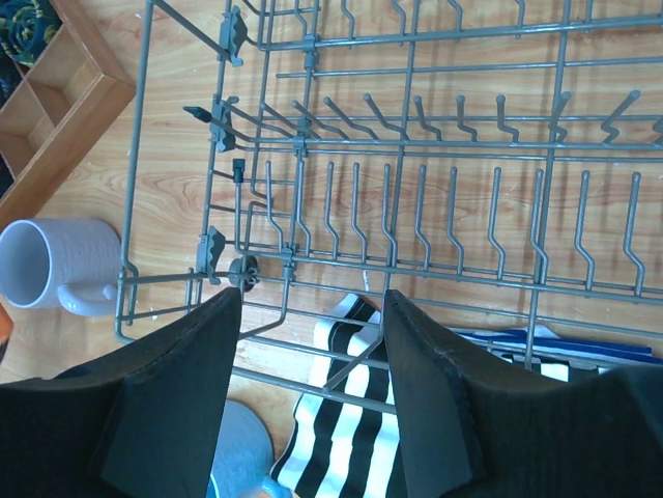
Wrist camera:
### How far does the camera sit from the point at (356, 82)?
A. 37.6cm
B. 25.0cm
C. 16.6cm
A. 37.6cm

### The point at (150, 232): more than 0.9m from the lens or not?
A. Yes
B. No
B. No

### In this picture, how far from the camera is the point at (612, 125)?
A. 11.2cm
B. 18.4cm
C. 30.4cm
C. 30.4cm

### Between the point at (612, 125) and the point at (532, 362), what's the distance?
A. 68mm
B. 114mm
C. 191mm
C. 191mm

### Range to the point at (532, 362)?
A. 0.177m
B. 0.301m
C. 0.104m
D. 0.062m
B. 0.301m

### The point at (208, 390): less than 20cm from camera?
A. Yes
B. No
A. Yes

